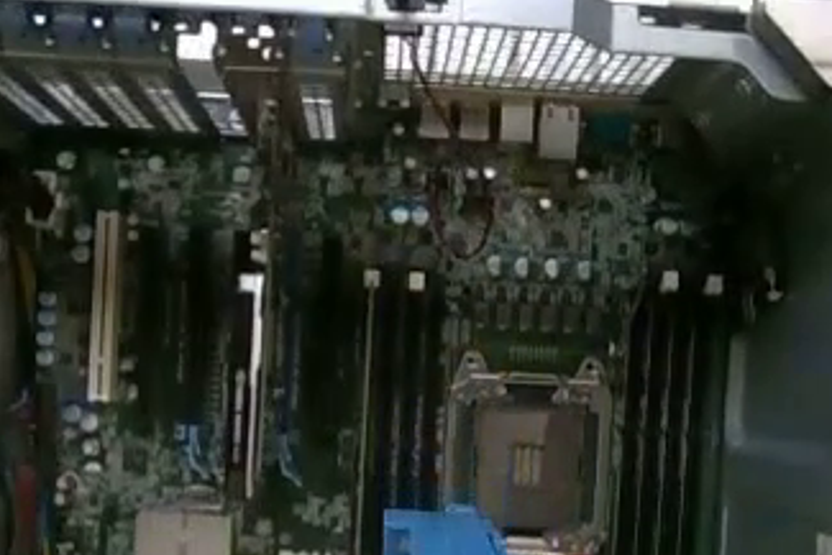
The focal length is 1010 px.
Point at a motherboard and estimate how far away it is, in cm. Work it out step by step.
Pixel: (295, 343)
Edges: (55, 455), (712, 455)
Apparent span = 712 - 55 = 657 px
Real span ≈ 30.7 cm
Distance from the camera = focal length × real span / apparent span = 1010 × 30.7 / 657 = 47.2 cm
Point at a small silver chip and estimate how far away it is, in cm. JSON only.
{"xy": [183, 543], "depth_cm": 46.2}
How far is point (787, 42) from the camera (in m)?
0.321
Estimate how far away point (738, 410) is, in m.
0.465
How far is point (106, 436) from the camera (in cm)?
46.4
